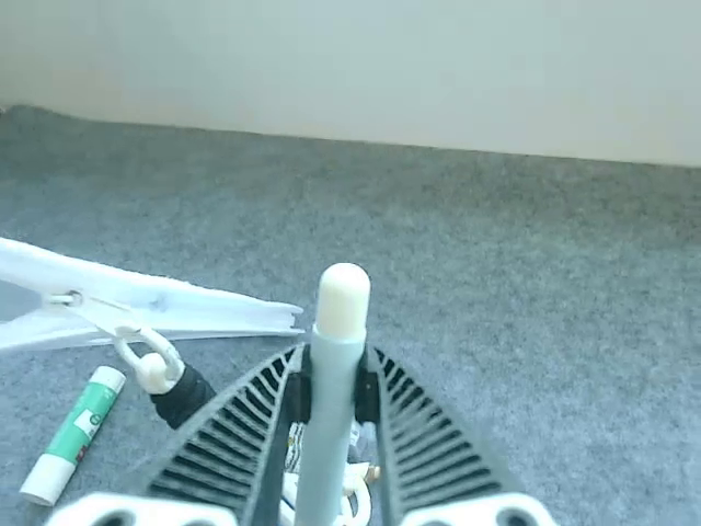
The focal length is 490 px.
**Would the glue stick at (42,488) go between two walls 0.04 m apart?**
Yes

